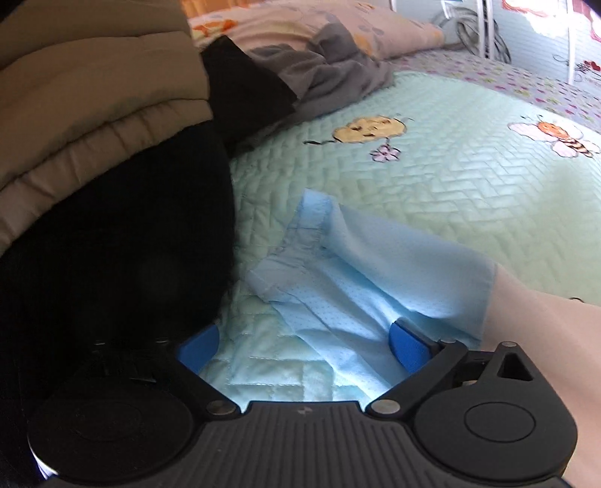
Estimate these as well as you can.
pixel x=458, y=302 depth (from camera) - 130 millimeters
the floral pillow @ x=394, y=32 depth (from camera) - 686 millimeters
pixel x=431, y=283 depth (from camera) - 141 millimeters
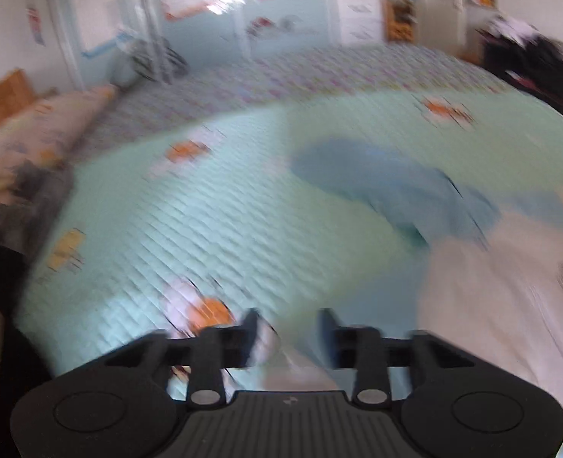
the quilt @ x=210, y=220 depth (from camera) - 391 millimeters
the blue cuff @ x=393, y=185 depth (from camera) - 378 millimeters
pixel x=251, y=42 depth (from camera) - 1803 millimeters
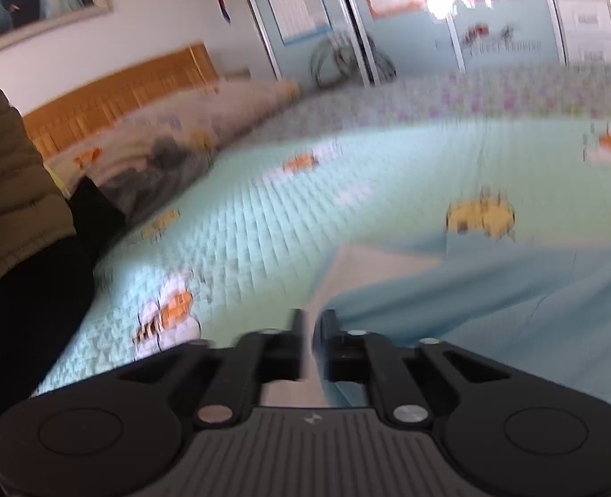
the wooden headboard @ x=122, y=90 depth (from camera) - 1288 millimeters
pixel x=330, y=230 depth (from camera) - 373 millimeters
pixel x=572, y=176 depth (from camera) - 297 millimeters
